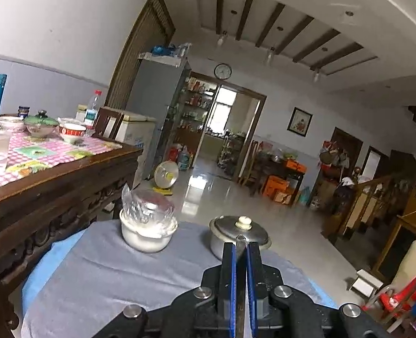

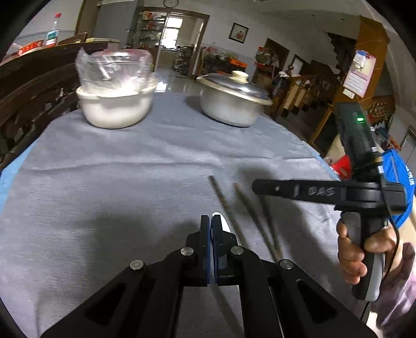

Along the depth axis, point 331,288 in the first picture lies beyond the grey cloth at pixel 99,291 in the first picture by 1.21m.
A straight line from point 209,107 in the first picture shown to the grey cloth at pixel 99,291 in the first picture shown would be 4.77m long.
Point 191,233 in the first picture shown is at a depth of 0.82m.
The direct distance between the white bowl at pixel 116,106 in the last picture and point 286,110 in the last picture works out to 3.35m.
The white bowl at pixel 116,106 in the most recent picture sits 0.23m from the camera.
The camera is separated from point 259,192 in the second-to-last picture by 4.53m.
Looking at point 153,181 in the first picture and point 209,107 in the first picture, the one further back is point 209,107 in the first picture.
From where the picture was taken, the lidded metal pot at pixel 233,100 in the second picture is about 0.35m away.
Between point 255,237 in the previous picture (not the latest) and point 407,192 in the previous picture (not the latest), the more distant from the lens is point 407,192 in the previous picture (not the latest).
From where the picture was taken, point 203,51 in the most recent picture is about 3.19m away.
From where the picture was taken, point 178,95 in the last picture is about 0.50m away.
